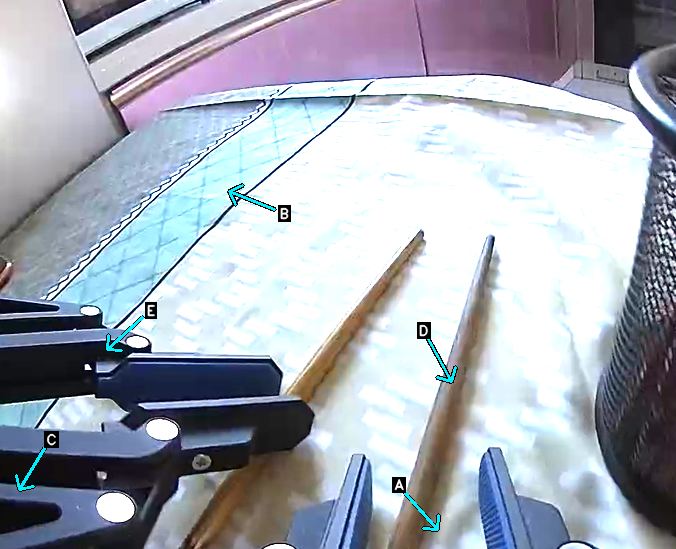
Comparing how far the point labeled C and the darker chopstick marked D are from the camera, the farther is the darker chopstick marked D.
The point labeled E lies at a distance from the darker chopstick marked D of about 105 millimetres.
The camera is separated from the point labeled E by 132 millimetres.
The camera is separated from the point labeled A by 107 millimetres.
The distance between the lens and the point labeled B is 277 millimetres.
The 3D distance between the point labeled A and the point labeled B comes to 223 millimetres.
